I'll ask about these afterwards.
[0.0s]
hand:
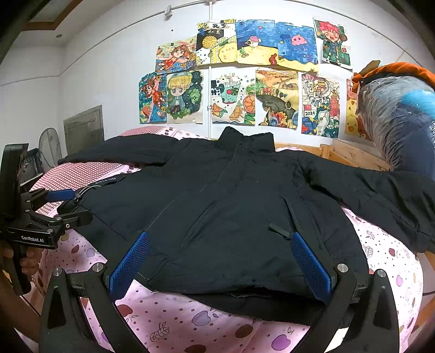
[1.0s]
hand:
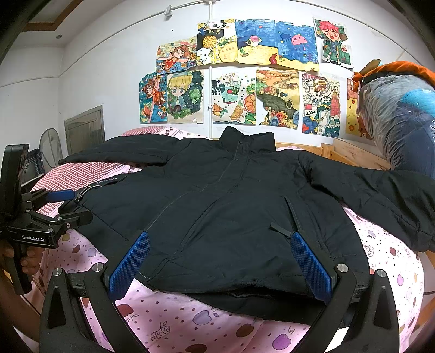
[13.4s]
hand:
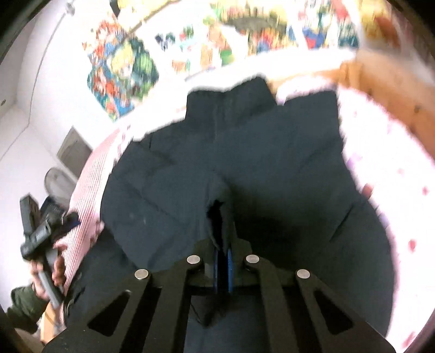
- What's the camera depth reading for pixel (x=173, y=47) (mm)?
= 497
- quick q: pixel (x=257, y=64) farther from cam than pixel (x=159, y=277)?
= yes
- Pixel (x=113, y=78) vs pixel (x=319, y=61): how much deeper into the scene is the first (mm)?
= 220
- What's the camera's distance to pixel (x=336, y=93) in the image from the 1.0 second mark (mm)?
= 730
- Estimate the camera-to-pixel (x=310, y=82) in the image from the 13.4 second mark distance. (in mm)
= 298
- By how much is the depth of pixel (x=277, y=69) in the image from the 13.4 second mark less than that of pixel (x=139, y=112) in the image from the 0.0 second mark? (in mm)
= 622
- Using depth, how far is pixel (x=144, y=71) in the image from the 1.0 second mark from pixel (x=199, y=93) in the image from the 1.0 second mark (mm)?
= 517
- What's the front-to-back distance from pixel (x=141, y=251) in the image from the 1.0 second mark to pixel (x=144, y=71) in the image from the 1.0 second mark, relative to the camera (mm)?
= 869
